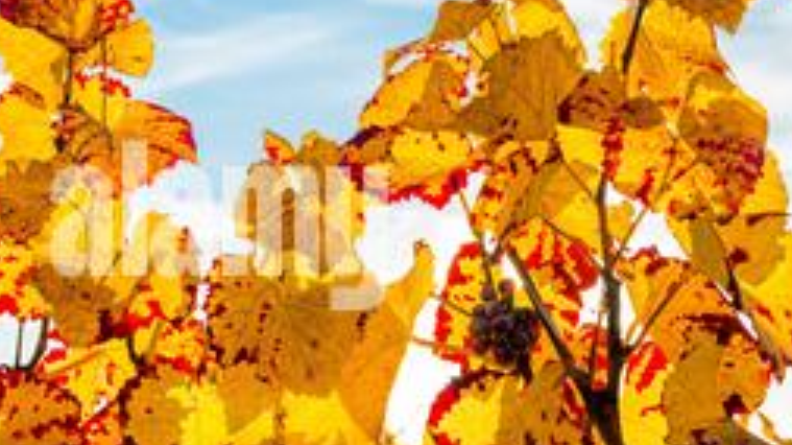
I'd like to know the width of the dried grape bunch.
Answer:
1.4 inches
